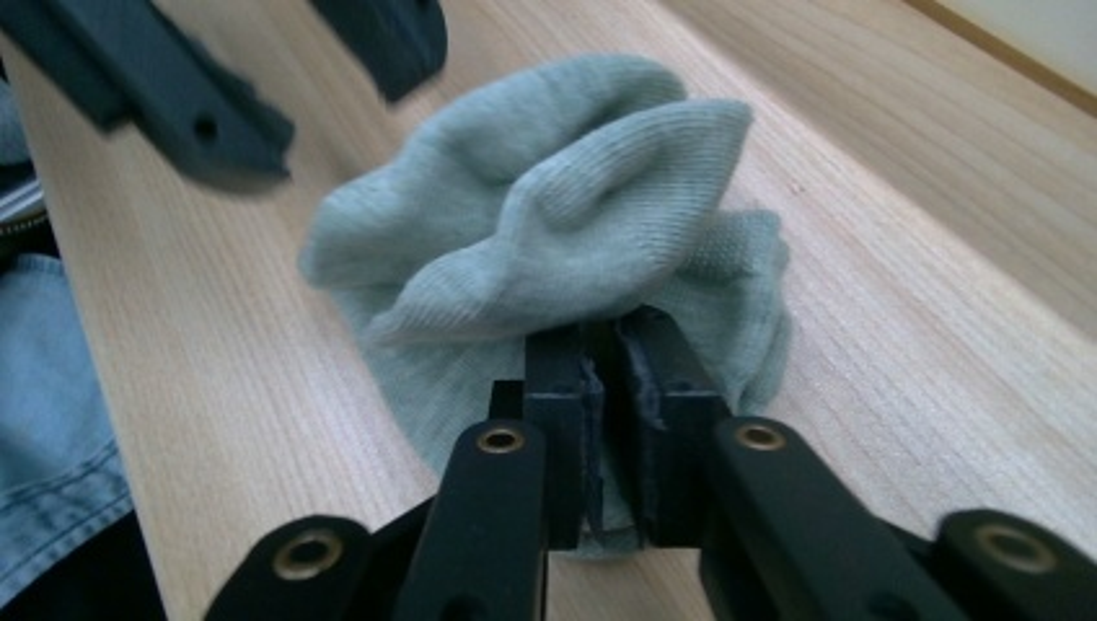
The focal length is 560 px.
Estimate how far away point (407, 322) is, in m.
0.085
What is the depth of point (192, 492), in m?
0.119
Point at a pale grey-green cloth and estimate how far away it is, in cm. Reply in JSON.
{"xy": [539, 221], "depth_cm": 7.8}
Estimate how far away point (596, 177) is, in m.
0.077
